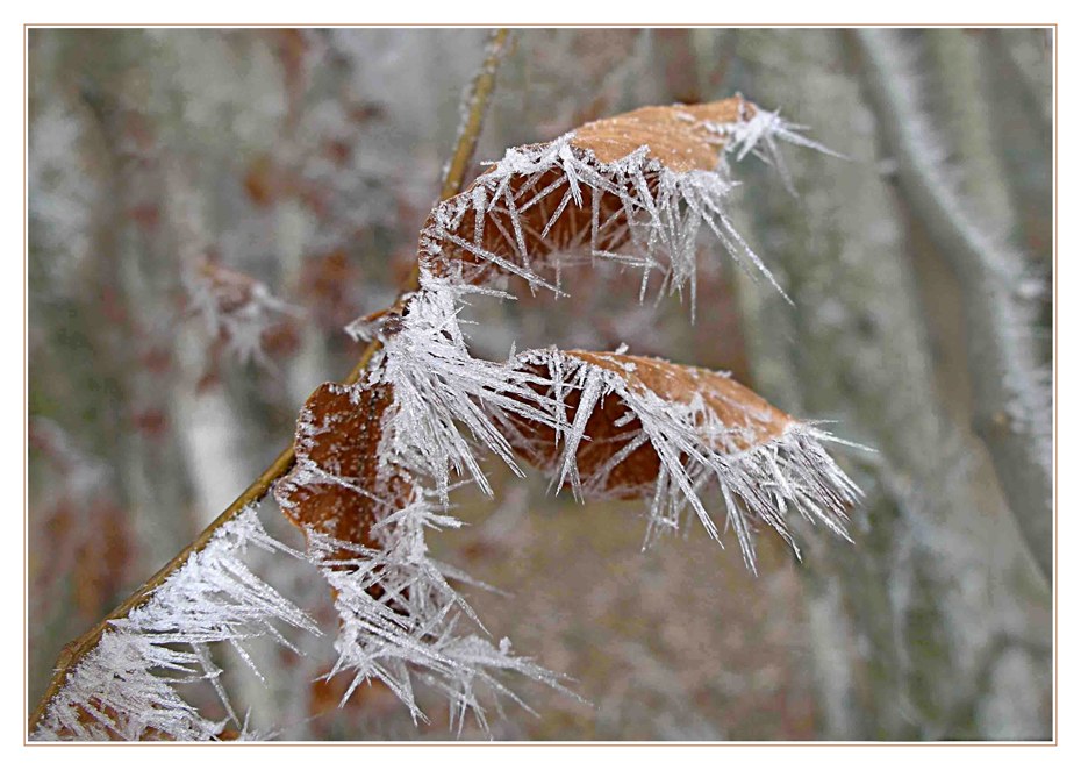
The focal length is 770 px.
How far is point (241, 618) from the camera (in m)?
0.118
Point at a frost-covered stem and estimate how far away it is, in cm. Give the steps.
Position in the image: (285, 460)
Edge pixels: (35, 727), (506, 29)
Apparent span = sqrt((506 - 35)^2 + (727 - 29)^2) = 842 px
Physical span: about 13.0 cm
Depth = focal length * physical span / apparent span = 770 * 13.0 / 842 = 11.9 cm
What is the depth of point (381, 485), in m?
0.116
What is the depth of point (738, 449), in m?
0.113
